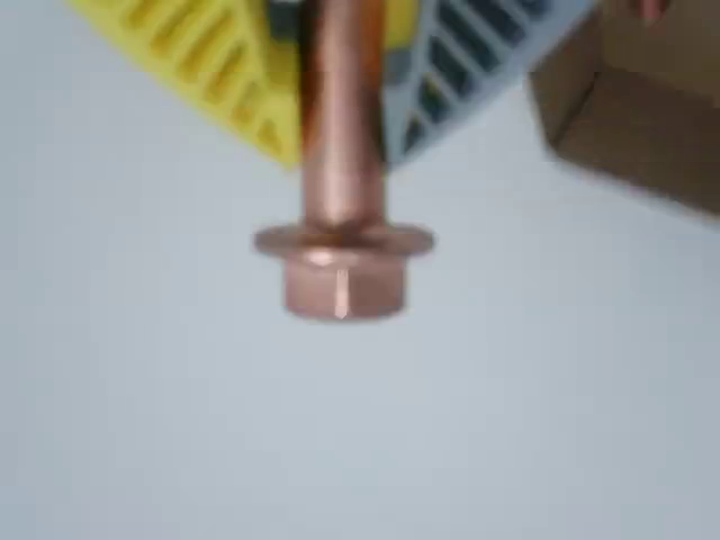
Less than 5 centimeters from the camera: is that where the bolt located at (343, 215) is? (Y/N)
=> N
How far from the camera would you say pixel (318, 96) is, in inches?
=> 4.4 inches
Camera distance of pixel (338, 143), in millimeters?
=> 112 millimeters
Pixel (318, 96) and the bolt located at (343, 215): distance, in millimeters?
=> 27 millimeters
